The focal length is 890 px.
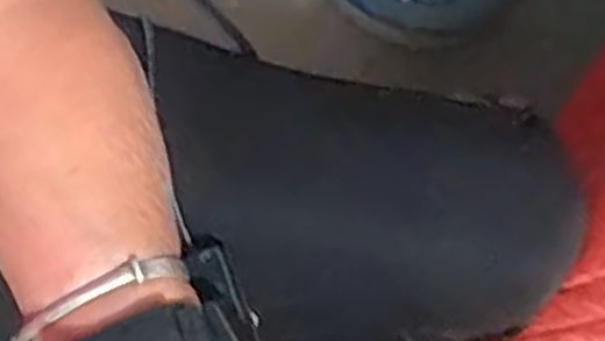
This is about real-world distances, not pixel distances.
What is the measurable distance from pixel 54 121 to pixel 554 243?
189 millimetres

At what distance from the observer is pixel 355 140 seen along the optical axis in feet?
1.204

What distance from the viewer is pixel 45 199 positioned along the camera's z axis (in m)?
0.302

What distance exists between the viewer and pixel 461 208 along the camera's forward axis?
1.157 ft

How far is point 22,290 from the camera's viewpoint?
31.3 cm

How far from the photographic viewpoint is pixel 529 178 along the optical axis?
0.348 meters

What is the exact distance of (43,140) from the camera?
1.018 ft

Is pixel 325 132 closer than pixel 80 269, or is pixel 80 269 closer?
pixel 80 269

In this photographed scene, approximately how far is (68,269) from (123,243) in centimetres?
2.1

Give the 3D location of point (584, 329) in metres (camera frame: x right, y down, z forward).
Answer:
(0.117, 0.067, 0.378)

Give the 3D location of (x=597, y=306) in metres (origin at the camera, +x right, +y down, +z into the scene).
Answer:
(0.123, 0.058, 0.383)

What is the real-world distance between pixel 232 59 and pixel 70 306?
0.445ft

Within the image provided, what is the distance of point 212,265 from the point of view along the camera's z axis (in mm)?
337

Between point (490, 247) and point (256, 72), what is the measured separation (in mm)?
120

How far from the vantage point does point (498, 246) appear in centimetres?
34.5

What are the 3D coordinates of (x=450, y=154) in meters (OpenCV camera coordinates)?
(0.058, -0.006, 0.359)

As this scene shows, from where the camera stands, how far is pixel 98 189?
1.012 feet

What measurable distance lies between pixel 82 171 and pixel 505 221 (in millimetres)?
160

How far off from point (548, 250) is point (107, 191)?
6.44 inches
